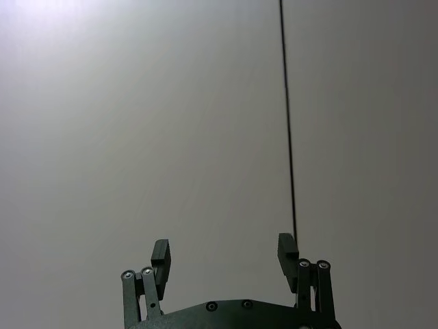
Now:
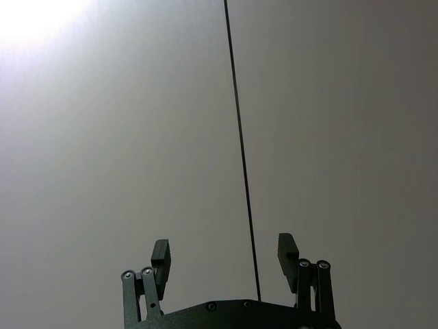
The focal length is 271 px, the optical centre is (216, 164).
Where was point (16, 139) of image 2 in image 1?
[48, 97]
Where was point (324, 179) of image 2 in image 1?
[382, 143]
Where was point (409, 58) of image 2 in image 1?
out of view
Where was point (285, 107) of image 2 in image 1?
[342, 62]
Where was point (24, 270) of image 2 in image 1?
[54, 229]
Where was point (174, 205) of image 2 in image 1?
[210, 168]
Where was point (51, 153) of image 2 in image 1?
[83, 111]
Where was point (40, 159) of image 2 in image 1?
[71, 118]
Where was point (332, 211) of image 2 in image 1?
[390, 179]
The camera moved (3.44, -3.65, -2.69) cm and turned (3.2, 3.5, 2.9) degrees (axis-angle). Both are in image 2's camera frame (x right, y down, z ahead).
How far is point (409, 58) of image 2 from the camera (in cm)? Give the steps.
Match in image 1: out of view, so can't triangulate
Depth ≈ 33.8 cm
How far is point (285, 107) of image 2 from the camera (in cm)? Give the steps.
Match in image 1: (342, 62)
Lens distortion: small
With the camera's turn undone = (342, 62) rotated by (-3.2, -3.5, -2.9) degrees = (316, 76)
Parallax in x = 316 − 285 = 31 px
Pixels from centre = 316 − 216 = 100 px
Depth = (focal length × move right − pixels from centre × move ahead) / parallax = (271 × 3.44 − 100 × (-2.69)) / 31 = (932.24 − (-269)) / 31 = 1201.24 / 31 = 38.7 cm
